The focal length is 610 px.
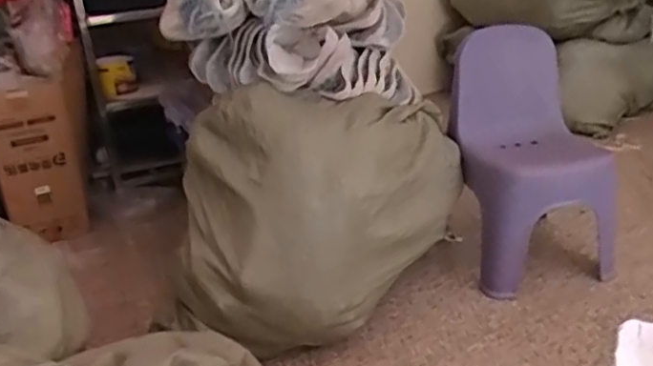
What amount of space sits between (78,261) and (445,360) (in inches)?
38.63

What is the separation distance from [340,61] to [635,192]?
3.436 ft

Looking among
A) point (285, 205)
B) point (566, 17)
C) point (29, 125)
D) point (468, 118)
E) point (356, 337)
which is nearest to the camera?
point (285, 205)

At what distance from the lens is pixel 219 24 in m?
1.176

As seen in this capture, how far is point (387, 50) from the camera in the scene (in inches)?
51.04

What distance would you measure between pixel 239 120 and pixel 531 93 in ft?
2.415

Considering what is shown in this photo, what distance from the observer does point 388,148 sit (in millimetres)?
1213

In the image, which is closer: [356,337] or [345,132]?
[345,132]

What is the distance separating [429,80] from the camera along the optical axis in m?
2.670

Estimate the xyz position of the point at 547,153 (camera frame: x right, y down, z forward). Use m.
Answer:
(0.545, -0.072, 1.499)

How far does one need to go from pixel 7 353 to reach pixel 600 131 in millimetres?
1951

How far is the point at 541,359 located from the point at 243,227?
25.76 inches

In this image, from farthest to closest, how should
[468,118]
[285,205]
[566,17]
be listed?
[566,17], [468,118], [285,205]

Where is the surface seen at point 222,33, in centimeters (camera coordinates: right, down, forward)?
(-20.6, -29.7, 120.9)

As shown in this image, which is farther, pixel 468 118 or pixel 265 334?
pixel 468 118

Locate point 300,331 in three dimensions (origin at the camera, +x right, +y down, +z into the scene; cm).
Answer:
(-5.3, 30.1, 123.3)

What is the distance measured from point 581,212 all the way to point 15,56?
1823 mm

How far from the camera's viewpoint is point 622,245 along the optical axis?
155.0cm

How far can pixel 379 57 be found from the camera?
130.4 centimetres

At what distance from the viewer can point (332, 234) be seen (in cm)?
116.9

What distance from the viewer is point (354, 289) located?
1.214 metres

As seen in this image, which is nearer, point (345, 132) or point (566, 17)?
point (345, 132)

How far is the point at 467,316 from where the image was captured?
1.356 meters
